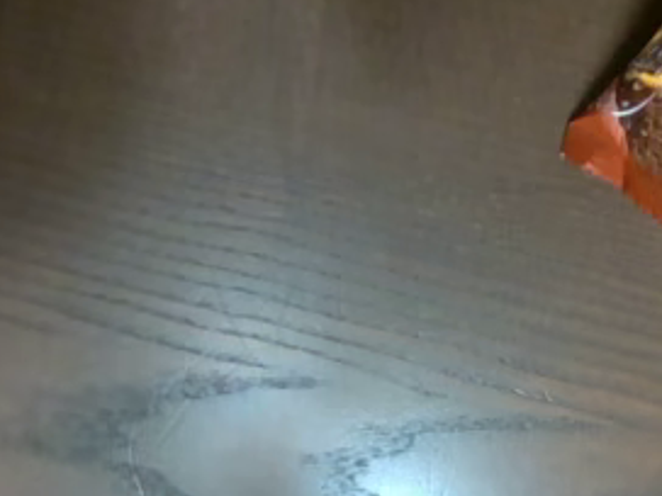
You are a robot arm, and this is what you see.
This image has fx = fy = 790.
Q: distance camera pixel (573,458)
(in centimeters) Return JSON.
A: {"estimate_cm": 29.0}
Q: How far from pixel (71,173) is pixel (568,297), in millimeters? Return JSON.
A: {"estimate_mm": 173}
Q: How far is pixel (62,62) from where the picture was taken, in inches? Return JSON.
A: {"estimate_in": 10.9}
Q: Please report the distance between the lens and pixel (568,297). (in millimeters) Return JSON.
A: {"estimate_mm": 279}
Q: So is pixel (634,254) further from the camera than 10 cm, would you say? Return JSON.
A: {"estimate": true}
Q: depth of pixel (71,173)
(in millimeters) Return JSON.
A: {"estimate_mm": 284}
